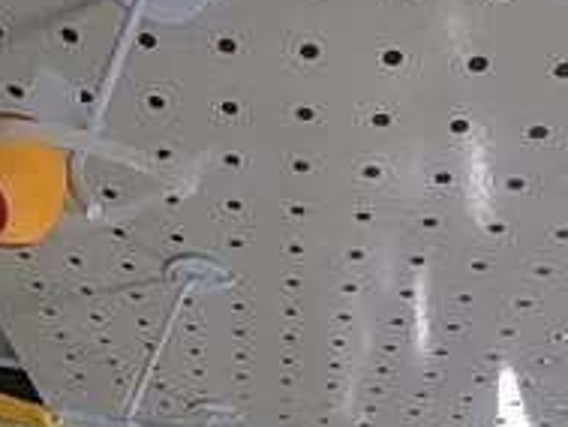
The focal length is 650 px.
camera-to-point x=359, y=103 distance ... 24.2cm
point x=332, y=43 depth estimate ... 22.3cm
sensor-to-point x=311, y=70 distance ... 23.3cm
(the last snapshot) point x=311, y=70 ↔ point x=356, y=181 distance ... 6.0cm
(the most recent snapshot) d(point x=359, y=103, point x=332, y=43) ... 2.9cm
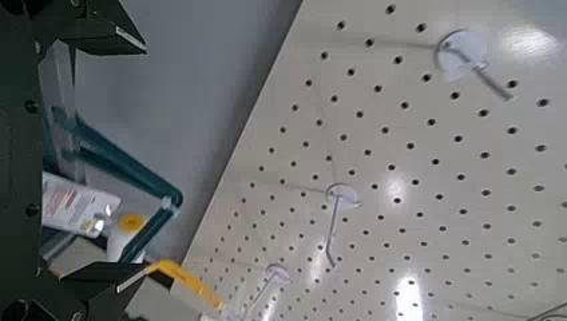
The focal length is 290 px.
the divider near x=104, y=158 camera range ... 25.5cm
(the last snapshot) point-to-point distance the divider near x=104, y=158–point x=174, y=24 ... 16.9cm
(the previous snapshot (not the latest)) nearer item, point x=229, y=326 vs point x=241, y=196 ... point x=241, y=196
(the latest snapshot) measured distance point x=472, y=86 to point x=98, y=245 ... 62.0cm
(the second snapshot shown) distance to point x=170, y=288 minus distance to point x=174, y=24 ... 22.0cm
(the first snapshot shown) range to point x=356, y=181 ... 27.5cm
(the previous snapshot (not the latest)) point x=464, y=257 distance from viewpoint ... 30.9cm
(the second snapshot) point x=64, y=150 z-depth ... 25.9cm
